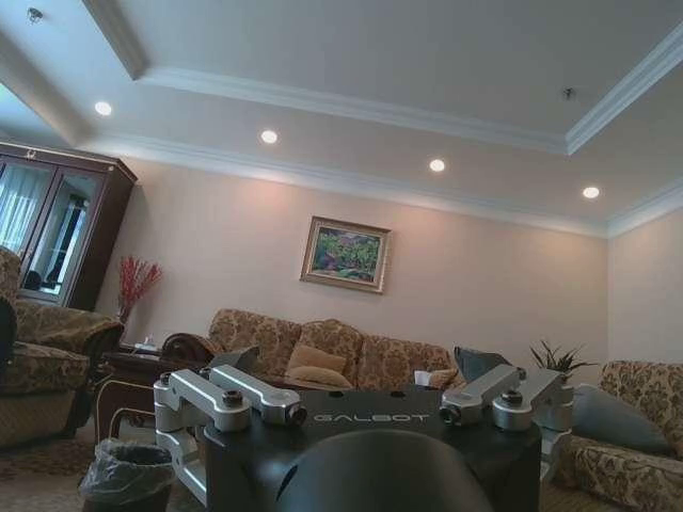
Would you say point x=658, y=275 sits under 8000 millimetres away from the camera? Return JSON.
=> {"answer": true}
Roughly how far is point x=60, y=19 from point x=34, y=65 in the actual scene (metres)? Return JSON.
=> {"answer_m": 0.789}
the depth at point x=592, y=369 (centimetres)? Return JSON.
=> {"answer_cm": 375.0}
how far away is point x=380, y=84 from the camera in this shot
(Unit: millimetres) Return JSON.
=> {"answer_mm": 3012}
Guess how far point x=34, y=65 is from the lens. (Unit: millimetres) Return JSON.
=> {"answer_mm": 3282}
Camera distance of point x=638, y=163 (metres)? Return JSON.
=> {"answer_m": 3.201}
